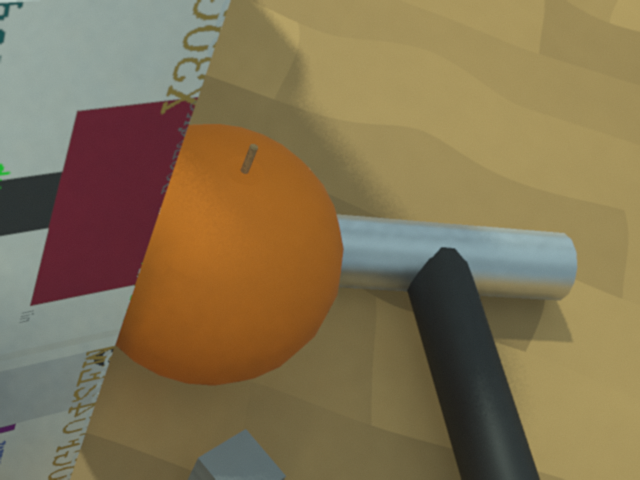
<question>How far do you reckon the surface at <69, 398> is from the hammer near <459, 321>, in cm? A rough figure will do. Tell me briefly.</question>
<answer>They're about 16 centimetres apart.</answer>
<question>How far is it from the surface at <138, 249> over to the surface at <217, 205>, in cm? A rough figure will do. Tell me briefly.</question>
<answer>Roughly 7 centimetres.</answer>
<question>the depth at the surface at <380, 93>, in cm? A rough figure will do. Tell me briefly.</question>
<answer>The surface at <380, 93> sits about 53 centimetres away.</answer>
